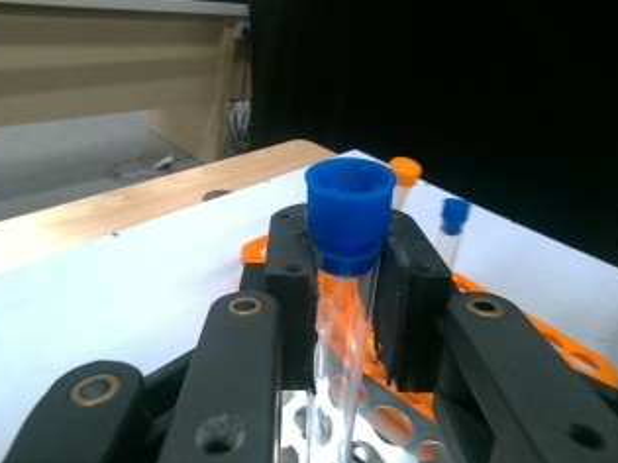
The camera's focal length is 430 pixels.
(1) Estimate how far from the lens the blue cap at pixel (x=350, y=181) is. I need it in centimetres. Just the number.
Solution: 9.0
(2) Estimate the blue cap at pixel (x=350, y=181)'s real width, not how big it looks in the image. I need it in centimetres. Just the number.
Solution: 1.6
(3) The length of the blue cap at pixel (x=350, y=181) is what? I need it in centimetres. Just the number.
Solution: 2.5
